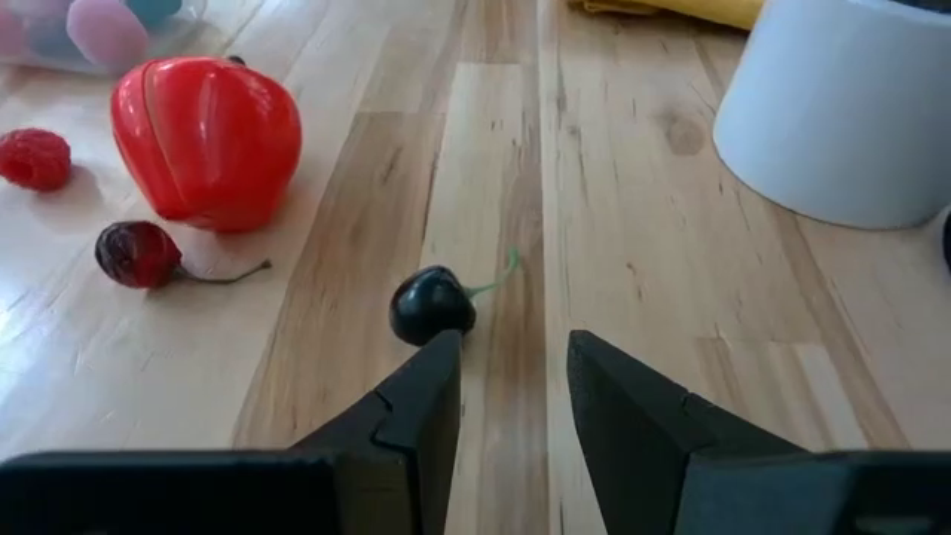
Would moving the raspberry located at (33, 156) rightward in the camera view bring it horizontally closer to the big red toy fruit located at (208, 140)?
yes
If the raspberry located at (33, 156) were slid straight up to the top edge of the photo, would it still be in the right half?
no
Measuring the dark red cherry located at (137, 253)'s sideways offset from the gripper along the camera's left-to-right axis, is it negative or positive?
negative
Sweeping a sheet leftward across the whole view, which ends up covered last: the dark red cherry located at (137, 253) or the black cherry located at (433, 303)?
the dark red cherry
With the least rotation, the arm should get the big red toy fruit located at (208, 140) off the edge of the image. Should the camera yaw right or left?
right
